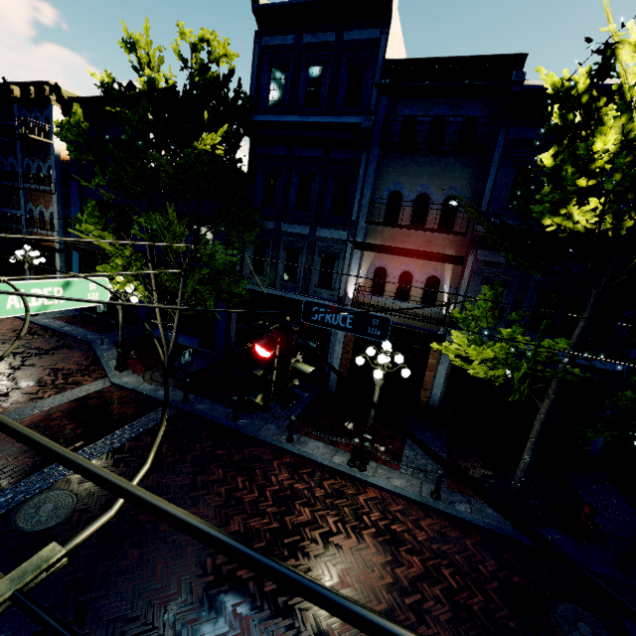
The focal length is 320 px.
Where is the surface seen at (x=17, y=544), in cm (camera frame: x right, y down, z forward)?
(-553, 416, 585)

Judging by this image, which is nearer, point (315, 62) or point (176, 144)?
point (176, 144)

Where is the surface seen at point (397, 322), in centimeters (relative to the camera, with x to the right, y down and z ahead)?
(309, 17, 1242)

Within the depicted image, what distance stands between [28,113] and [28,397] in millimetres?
17373

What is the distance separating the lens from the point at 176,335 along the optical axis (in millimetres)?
12102

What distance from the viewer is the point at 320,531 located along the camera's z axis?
703 centimetres

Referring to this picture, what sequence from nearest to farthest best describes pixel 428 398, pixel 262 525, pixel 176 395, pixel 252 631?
pixel 252 631 → pixel 262 525 → pixel 176 395 → pixel 428 398

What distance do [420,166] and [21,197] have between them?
22.8 m

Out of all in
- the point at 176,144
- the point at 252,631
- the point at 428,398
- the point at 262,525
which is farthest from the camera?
the point at 428,398

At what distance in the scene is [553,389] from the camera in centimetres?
779

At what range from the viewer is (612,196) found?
560 cm

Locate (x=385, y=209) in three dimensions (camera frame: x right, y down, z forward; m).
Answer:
(2.51, -4.08, 11.92)

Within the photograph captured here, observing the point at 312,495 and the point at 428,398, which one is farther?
the point at 428,398

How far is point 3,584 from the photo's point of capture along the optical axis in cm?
90

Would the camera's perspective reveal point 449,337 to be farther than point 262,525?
Yes

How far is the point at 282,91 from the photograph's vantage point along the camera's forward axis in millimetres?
12516

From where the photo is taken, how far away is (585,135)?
6.27m

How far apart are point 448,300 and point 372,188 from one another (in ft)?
16.3

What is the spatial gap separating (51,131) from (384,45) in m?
17.8

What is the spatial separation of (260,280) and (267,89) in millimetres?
7618

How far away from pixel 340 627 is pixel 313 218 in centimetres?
1209

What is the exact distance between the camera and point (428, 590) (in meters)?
6.12

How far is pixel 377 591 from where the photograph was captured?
19.6ft
